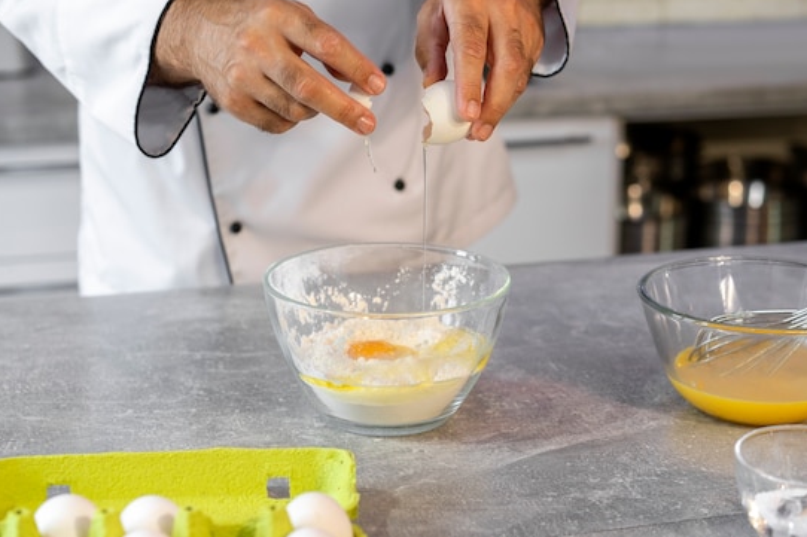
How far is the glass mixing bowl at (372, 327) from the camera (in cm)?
100.9
